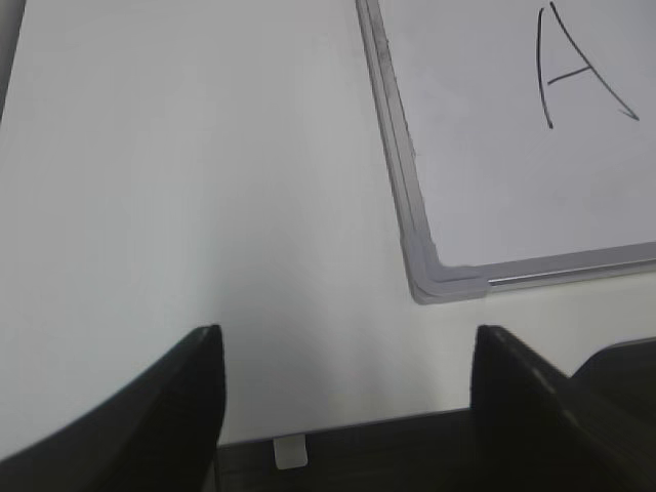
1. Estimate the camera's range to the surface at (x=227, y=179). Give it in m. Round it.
The surface at (x=227, y=179) sits about 0.41 meters away.
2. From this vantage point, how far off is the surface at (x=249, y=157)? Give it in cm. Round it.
Looks like 41 centimeters.
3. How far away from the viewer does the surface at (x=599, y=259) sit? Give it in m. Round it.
About 0.34 meters.
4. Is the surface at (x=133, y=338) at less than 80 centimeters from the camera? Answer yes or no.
Yes.
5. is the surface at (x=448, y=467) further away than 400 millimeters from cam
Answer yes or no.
No.
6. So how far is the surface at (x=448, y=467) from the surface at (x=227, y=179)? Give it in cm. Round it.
Around 26 centimeters, point to point.
